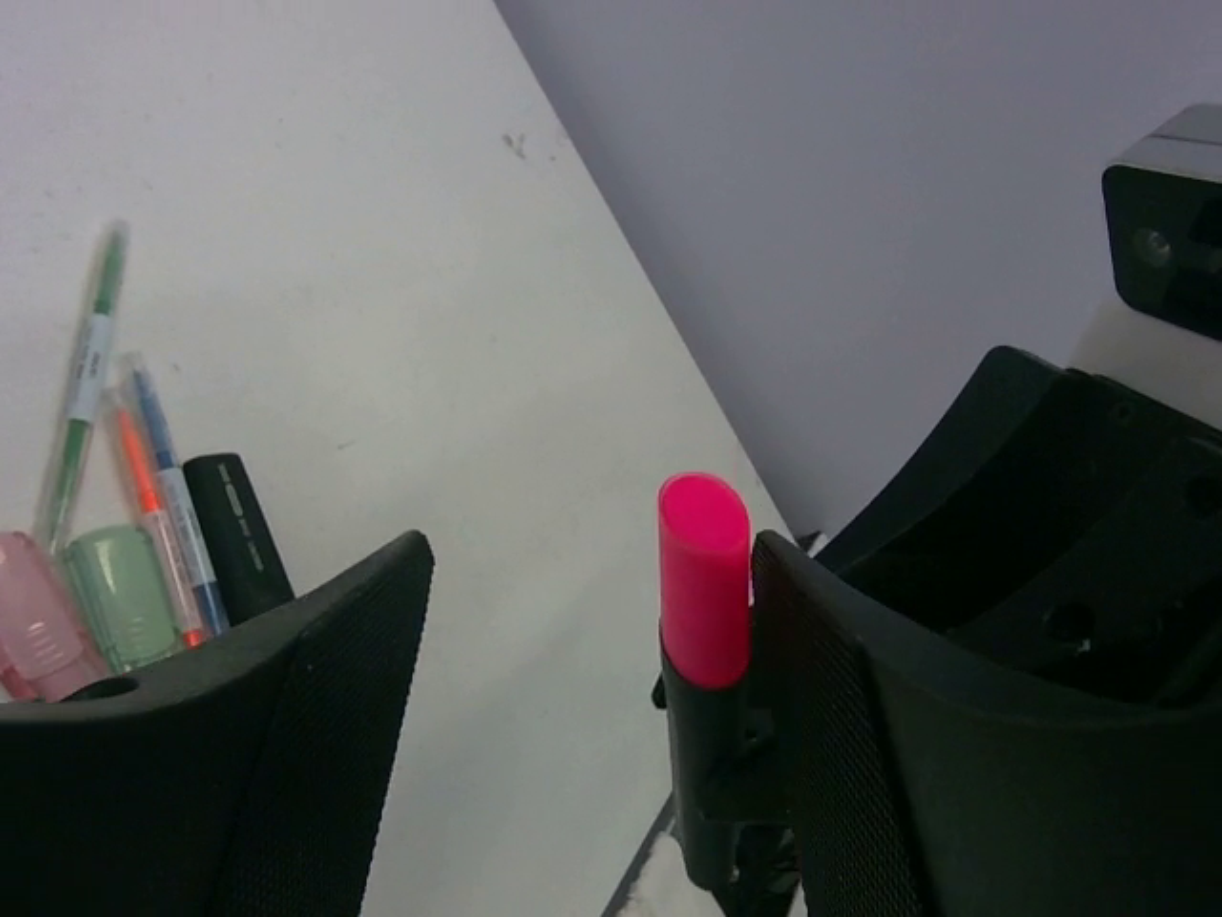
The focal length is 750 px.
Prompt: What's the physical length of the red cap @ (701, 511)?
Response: Along its longest axis, the red cap @ (701, 511) measures 0.04 m.

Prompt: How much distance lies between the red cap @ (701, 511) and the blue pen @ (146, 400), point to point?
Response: distance from the red cap @ (701, 511) to the blue pen @ (146, 400) is roughly 0.27 m

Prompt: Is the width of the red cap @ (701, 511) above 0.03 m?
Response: No

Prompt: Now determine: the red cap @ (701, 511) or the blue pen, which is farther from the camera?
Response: For the red cap @ (701, 511) versus the blue pen, the deeper object is the blue pen.

